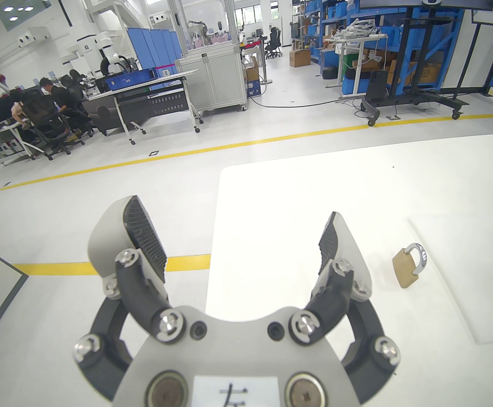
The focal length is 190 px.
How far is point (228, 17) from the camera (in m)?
2.20
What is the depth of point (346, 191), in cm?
37.7
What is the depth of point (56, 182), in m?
2.17
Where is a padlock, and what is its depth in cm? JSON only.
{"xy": [409, 265], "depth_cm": 23.0}
